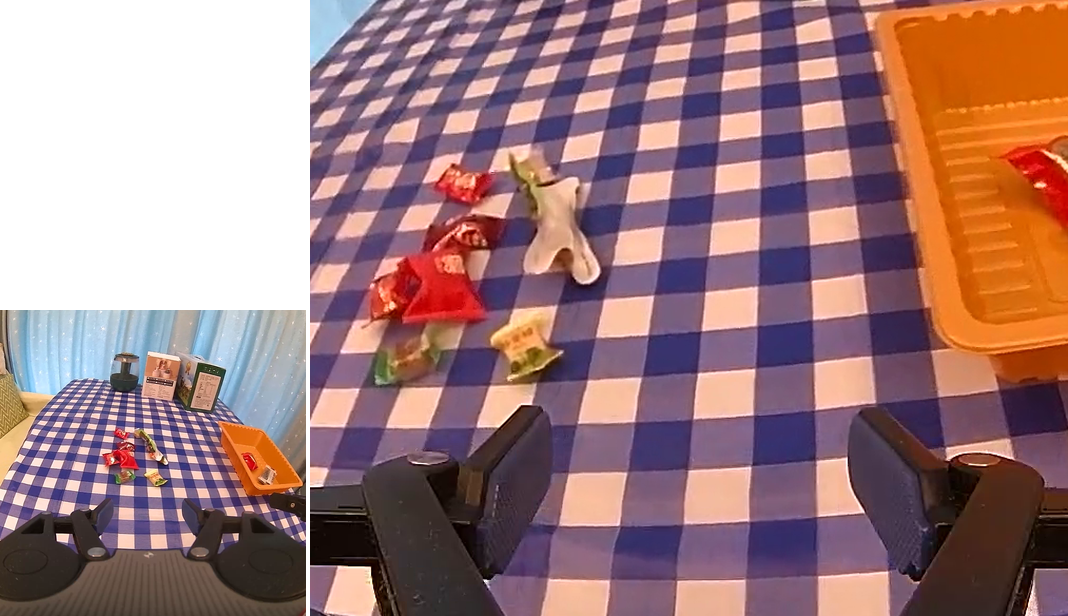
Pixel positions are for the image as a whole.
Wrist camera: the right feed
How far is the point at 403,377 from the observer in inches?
16.38

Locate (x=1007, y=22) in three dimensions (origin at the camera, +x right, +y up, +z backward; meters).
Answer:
(0.199, 0.174, -0.440)

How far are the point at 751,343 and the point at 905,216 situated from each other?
11.6 centimetres

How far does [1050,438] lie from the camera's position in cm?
30.9

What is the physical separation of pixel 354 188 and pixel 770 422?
1.315 ft

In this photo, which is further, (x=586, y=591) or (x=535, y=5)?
(x=535, y=5)

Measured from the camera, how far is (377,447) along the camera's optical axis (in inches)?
15.43

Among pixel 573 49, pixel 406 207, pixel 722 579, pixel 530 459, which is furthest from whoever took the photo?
pixel 573 49

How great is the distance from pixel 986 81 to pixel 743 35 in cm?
21.2

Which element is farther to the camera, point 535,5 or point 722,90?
point 535,5

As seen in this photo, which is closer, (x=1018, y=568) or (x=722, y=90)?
(x=1018, y=568)

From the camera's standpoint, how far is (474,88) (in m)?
0.639

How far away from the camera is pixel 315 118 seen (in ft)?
2.240

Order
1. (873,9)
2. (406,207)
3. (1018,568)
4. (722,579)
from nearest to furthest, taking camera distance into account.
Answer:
1. (1018,568)
2. (722,579)
3. (406,207)
4. (873,9)

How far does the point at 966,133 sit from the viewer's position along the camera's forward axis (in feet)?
1.500

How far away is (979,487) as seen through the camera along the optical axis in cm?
8.8

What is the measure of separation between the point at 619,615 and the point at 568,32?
1.774 feet

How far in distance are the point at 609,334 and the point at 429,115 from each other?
0.319 m

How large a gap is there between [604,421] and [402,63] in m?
0.515

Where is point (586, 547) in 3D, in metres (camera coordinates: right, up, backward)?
(-0.044, -0.104, -0.328)

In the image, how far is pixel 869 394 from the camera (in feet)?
1.151

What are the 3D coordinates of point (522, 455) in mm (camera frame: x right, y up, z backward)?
(-24, -22, -114)

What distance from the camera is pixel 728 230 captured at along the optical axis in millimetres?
449
